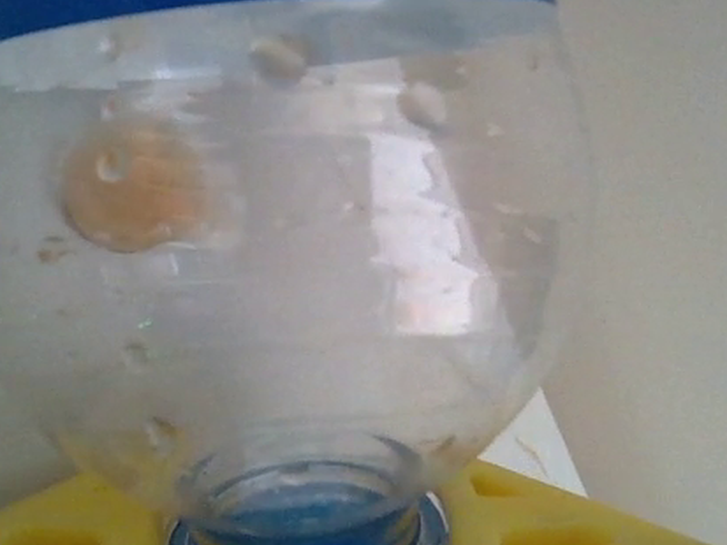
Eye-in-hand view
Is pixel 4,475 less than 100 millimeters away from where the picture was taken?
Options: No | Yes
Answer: Yes
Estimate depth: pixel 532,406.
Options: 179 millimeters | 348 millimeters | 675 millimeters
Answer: 179 millimeters
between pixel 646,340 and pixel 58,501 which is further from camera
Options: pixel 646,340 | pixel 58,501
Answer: pixel 646,340
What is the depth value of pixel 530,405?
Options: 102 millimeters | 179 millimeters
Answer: 179 millimeters
